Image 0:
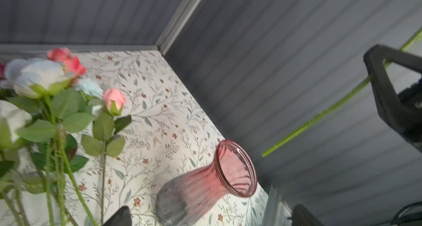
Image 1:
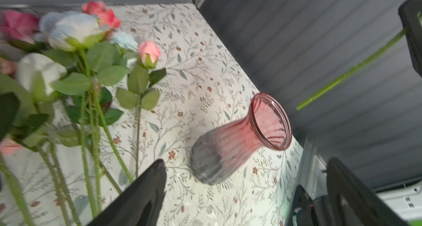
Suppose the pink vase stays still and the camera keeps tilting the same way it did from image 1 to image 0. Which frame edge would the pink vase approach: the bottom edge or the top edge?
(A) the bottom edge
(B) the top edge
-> A
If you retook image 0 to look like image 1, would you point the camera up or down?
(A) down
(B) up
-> A
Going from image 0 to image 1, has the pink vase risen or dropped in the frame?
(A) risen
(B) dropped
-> A
